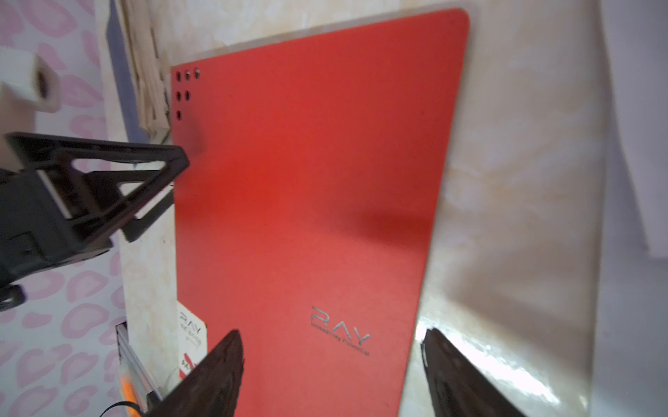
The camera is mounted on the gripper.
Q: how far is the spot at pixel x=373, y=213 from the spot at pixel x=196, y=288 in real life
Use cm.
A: 20.4 cm
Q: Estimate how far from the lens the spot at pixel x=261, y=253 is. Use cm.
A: 17.2 cm
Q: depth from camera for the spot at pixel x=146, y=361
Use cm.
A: 43.8 cm
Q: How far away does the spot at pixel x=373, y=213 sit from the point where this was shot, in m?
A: 0.121 m
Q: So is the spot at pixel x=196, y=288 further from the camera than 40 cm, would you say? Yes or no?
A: no
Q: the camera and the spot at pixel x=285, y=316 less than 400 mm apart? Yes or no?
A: yes
